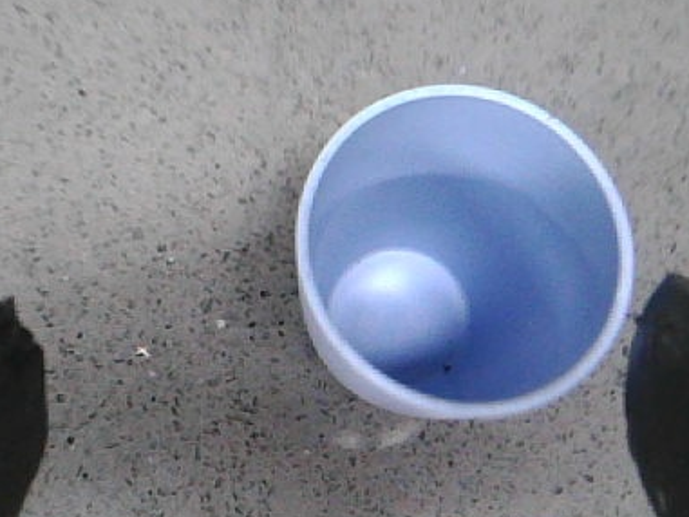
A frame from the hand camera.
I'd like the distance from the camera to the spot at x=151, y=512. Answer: Around 0.286 meters.
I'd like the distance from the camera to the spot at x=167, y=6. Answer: Around 0.329 meters.
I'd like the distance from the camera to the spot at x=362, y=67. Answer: Around 0.329 meters.
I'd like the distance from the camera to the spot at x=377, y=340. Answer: Around 0.304 meters.
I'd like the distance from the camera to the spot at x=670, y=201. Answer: Around 0.326 meters.
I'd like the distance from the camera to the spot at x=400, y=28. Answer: Around 0.335 meters.
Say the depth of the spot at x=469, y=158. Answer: 0.242 meters from the camera.
